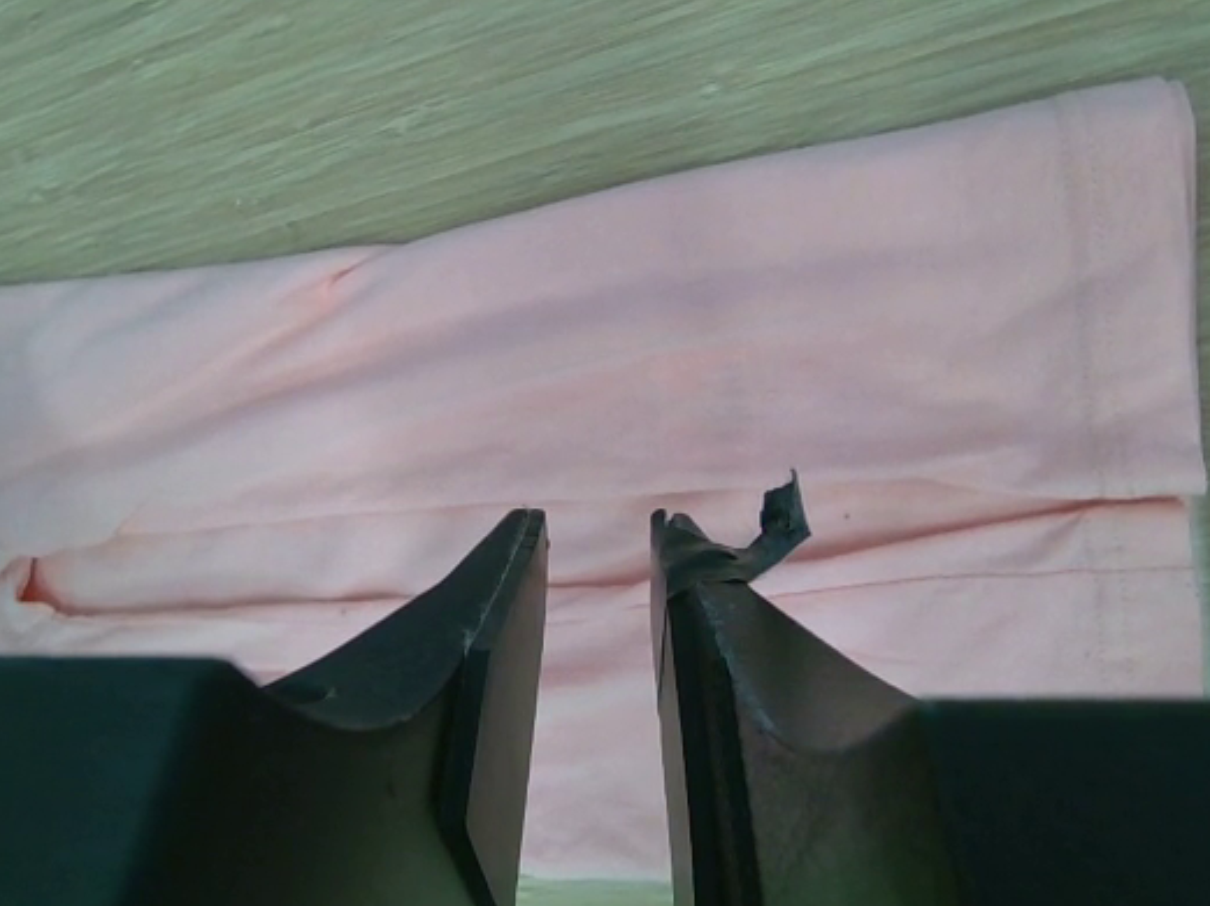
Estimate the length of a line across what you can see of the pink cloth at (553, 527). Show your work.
Physical size ≈ 22.3 cm
Endpoints: (501, 222), (612, 874)
Size in pixels = √((612 − 501)² + (874 − 222)²) = 661 px
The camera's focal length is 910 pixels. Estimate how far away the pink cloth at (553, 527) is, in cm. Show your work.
Depth = focal length × physical size / size in pixels = 910 × 22.3 / 661 = 30.7 cm
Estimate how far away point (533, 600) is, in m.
0.119
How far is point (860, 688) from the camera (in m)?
0.080
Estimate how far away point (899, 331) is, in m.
0.258
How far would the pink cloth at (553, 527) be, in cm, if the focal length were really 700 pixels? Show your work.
Depth = focal length × physical size / size in pixels = 700 × 22.3 / 661 = 23.6 cm
